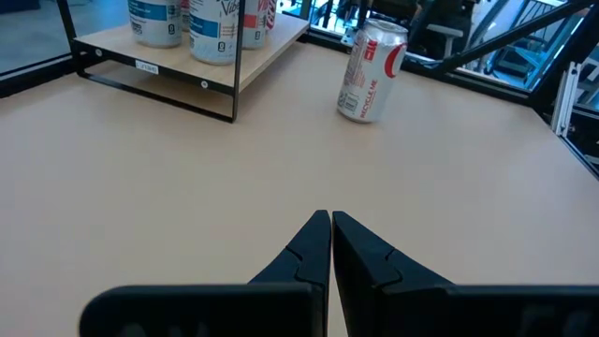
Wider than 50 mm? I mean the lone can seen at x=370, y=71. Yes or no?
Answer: yes
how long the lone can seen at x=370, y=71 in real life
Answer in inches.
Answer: About 5.4 in.
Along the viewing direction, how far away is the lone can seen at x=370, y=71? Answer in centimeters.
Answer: 39.3 cm or so.
